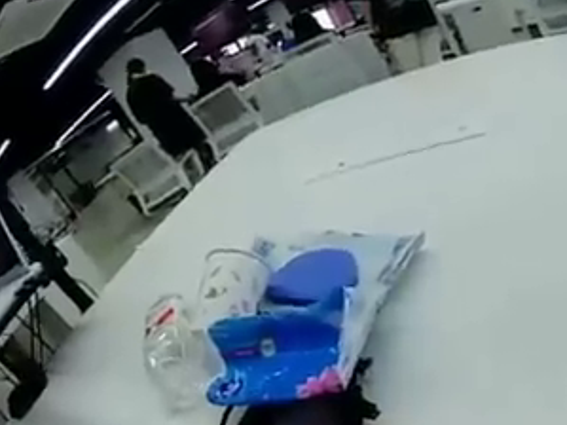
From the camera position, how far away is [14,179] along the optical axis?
475.2 centimetres

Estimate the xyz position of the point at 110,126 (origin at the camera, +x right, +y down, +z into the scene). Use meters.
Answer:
(-2.467, -1.366, 5.401)

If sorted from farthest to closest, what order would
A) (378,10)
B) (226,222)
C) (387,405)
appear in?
(378,10), (226,222), (387,405)

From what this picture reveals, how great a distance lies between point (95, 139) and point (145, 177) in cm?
271.4

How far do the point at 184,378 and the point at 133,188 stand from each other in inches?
124.53

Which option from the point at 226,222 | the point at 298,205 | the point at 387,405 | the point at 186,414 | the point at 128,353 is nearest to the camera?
the point at 387,405

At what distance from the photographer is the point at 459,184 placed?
1.406 ft

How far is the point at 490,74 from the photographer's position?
73.2cm

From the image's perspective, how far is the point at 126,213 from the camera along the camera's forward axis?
4955 millimetres

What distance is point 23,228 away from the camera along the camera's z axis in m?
0.699

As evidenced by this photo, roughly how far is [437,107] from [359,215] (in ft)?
1.156

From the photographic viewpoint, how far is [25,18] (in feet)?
8.367

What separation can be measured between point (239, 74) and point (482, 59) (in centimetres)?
301.1

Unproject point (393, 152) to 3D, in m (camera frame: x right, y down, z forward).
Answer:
(0.167, -0.096, 0.596)

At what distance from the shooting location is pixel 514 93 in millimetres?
587

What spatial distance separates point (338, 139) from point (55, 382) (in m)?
0.686

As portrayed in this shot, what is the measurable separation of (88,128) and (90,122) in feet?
0.288

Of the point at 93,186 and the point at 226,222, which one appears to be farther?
the point at 93,186

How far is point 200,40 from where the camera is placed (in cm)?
366.0

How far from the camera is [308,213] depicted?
0.558 meters

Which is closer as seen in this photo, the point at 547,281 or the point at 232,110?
the point at 547,281

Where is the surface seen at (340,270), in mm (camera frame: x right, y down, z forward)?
(55, 55, 377)

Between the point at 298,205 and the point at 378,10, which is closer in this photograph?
the point at 298,205
